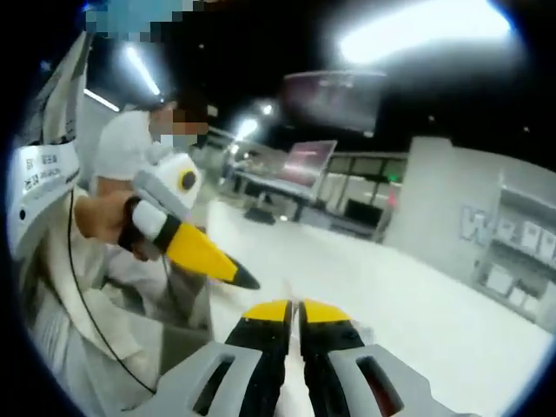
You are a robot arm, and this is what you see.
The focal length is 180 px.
### How far into the scene is the surface at (412, 298), counting from the camera? Tell me briefly.
It's 0.30 metres away.

### Going by depth from the camera, is the surface at (338, 228) the nearer one relative to the surface at (240, 135)? Reply YES or NO.
YES

### Verify: the surface at (400, 205) has smaller depth from the camera than the surface at (365, 195). Reply YES or NO.
YES

### Guess how far the surface at (312, 101) is from the lens. Tell me briefly.
Around 0.76 metres.

